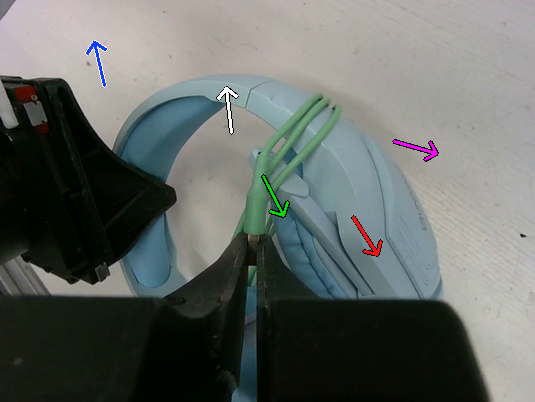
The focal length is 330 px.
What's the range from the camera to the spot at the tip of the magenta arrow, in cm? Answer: The depth at the spot at the tip of the magenta arrow is 21.7 centimeters.
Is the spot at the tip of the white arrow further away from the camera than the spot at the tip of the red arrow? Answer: yep
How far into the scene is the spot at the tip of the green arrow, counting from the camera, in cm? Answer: Seen from the camera, the spot at the tip of the green arrow lies at a depth of 14.1 centimeters.
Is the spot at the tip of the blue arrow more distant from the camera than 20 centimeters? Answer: yep
